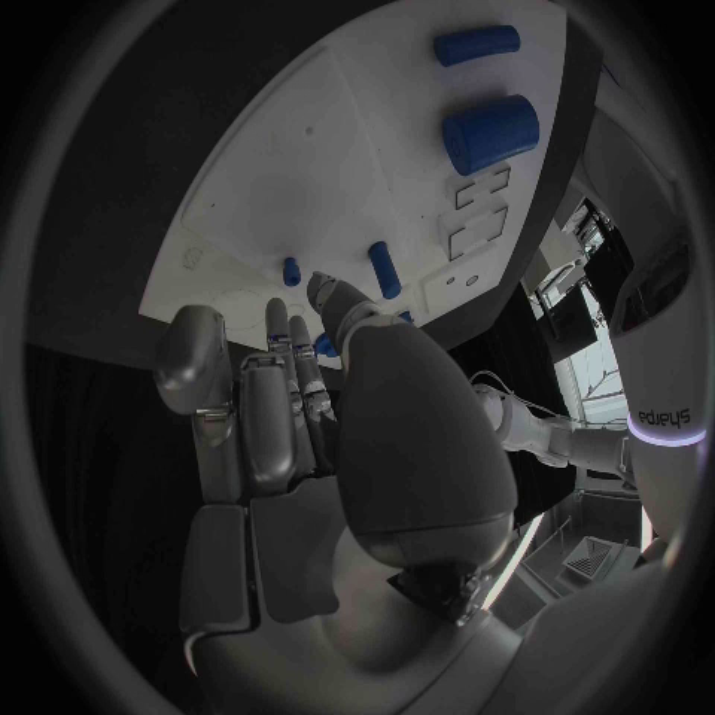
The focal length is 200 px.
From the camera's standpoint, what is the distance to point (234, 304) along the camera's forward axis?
171 millimetres

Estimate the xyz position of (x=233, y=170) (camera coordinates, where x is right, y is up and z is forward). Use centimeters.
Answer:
(-5.9, 7.3, 7.3)

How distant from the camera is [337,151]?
0.084 meters

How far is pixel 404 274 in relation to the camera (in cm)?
22.2

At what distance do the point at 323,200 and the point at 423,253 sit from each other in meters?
0.132

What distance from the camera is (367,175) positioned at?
0.101 m

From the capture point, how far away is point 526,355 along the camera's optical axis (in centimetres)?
119.5

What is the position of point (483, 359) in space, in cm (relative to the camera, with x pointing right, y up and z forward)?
(97.8, -2.4, 132.0)

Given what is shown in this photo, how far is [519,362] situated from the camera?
1.219m

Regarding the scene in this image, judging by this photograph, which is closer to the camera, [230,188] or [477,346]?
[230,188]

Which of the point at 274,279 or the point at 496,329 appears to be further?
the point at 496,329

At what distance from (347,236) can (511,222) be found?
0.217 metres

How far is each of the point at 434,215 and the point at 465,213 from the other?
28 millimetres

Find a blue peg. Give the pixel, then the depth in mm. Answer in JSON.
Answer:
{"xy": [385, 268], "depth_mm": 147}

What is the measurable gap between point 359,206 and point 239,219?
0.249ft

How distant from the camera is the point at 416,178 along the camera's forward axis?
12.1 cm

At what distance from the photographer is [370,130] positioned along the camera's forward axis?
0.087m

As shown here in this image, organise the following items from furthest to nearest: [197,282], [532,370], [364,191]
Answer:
[532,370]
[197,282]
[364,191]
